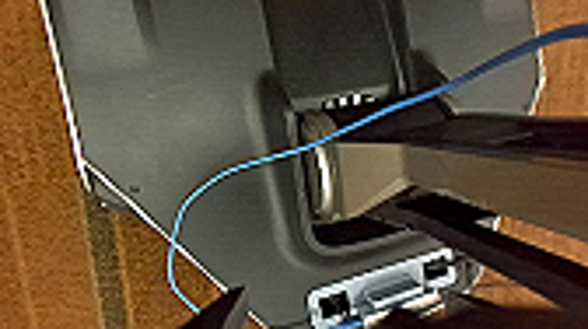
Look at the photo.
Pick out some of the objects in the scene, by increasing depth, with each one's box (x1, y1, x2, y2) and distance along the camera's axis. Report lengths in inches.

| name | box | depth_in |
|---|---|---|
| dark gray plastic device | [46, 0, 539, 326] | 13.7 |
| thin blue cable | [168, 24, 588, 312] | 13.8 |

